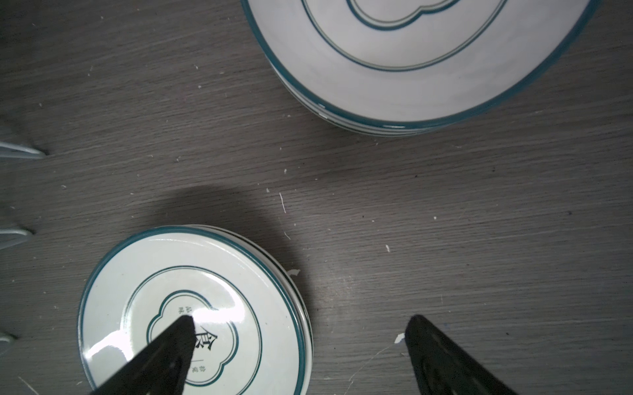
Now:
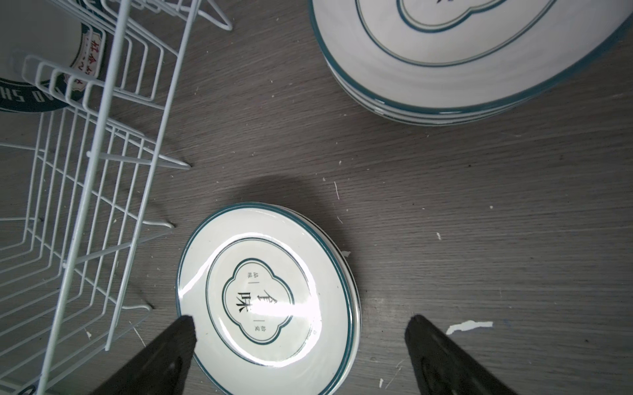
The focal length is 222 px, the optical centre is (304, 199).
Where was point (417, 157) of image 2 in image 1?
[367, 167]
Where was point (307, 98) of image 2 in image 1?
[243, 92]
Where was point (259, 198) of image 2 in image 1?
[190, 215]
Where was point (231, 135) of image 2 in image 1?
[146, 133]
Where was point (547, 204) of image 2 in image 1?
[481, 214]
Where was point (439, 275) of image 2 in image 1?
[388, 286]
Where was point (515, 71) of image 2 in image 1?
[462, 85]
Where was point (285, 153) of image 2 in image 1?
[218, 159]
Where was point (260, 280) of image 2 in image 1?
[195, 315]
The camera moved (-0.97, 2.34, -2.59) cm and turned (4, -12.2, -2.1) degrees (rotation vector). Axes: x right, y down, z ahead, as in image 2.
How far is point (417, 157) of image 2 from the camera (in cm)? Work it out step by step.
In image 1: (367, 167)
Lens distortion: small
Without the rotation = (367, 167) rotated by (-4, 12.2, 2.1) degrees = (423, 184)
Disparity in y = 184 - 157 = 27 px
Pixels from centre = 184 - 199 = -15 px
Depth = (focal length · move down - pixels from centre · move ahead) / disparity = (222 · 2.34 - (-15) · (-2.59)) / 27 = (519.48 - 38.85) / 27 = 480.63 / 27 = 17.8 cm
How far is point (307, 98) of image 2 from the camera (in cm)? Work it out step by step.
In image 1: (243, 92)
Lens distortion: small, but non-square pixels can throw off triangulation
Depth ≈ 21.6 cm
